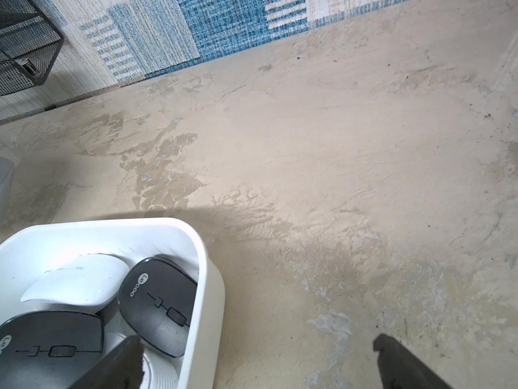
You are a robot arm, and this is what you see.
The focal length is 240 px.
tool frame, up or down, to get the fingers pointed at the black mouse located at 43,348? down
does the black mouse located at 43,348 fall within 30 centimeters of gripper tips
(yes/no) yes
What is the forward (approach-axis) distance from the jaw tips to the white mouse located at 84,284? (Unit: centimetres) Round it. 11
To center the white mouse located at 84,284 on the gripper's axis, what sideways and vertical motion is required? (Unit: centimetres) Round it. 17 left, then 7 down
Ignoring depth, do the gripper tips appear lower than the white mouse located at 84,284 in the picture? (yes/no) yes
